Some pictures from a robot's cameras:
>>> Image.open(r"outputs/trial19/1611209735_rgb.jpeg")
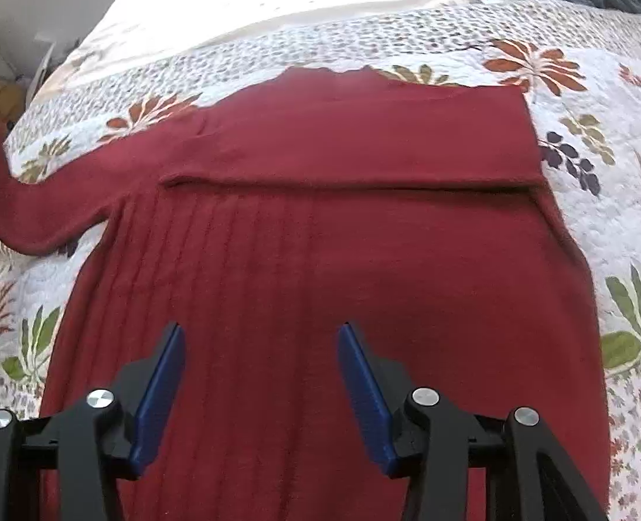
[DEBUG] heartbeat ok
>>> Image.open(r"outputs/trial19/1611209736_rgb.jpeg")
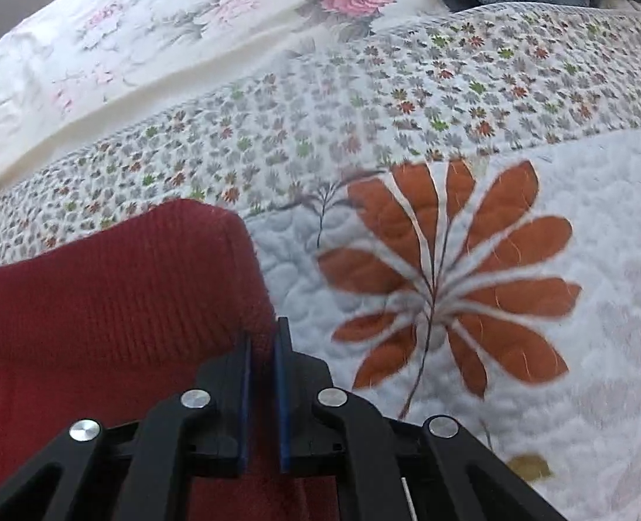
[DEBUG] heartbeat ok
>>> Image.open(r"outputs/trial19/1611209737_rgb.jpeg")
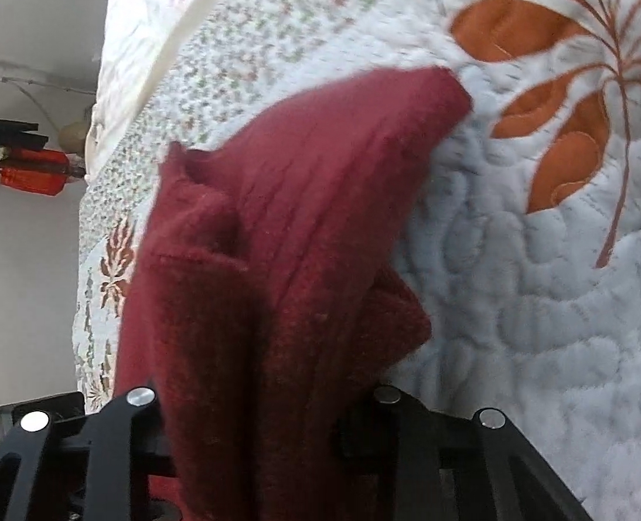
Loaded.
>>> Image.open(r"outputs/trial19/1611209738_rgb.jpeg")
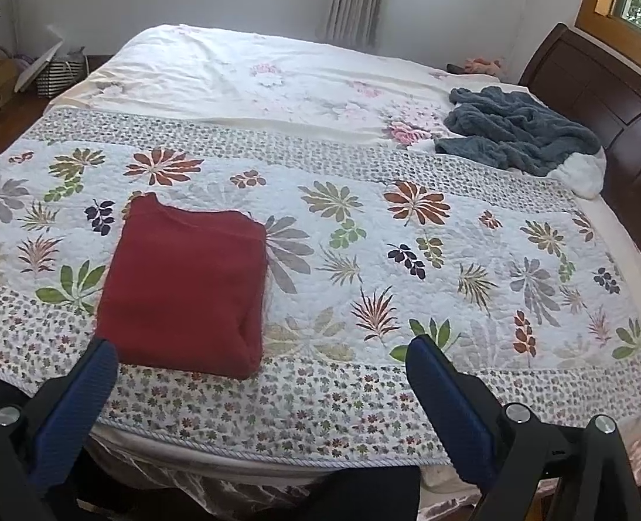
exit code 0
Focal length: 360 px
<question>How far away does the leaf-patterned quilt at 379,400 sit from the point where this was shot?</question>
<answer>19.4 inches.</answer>
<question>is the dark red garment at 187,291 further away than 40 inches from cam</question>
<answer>no</answer>
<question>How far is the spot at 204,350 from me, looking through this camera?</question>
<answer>18.7 inches, roughly.</answer>
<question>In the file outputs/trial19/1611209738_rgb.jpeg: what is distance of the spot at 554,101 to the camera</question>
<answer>Close to 54.6 inches.</answer>
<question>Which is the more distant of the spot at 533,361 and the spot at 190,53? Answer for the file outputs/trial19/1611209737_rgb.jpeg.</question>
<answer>Farther: the spot at 190,53</answer>
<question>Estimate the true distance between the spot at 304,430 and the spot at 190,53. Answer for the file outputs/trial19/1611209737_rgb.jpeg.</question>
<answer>I get 16.0 inches.</answer>
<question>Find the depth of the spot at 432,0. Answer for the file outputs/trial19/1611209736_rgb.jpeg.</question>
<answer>Looks like 12.3 inches.</answer>
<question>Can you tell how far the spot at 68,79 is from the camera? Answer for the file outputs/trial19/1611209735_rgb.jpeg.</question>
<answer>It's roughly 26.0 inches from the lens.</answer>
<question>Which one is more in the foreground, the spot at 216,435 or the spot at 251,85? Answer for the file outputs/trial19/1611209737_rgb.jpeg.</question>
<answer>Going with the spot at 216,435.</answer>
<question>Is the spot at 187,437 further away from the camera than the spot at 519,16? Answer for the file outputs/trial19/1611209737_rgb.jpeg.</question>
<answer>no</answer>
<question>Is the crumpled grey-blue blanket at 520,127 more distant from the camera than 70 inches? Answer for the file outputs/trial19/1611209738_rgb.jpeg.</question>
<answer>no</answer>
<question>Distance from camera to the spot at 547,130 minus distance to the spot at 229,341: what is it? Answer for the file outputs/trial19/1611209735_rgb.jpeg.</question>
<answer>The spot at 547,130 is farther by 2.7 inches.</answer>
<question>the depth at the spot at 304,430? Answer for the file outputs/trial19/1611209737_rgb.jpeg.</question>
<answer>Estimated at 3.0 inches.</answer>
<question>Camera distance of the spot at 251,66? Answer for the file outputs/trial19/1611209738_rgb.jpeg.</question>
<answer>Somewhere near 48.8 inches.</answer>
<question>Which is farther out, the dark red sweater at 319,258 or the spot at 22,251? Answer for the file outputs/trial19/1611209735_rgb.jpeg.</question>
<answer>The spot at 22,251 is farther.</answer>
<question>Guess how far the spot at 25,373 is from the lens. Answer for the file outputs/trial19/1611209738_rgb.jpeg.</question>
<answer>Looks like 14.1 inches.</answer>
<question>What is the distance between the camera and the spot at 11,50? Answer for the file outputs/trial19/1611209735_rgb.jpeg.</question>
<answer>It's roughly 58.9 inches from the lens.</answer>
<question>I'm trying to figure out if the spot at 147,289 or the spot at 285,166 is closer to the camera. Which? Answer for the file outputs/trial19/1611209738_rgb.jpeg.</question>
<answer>It looks like the spot at 147,289 is nearer.</answer>
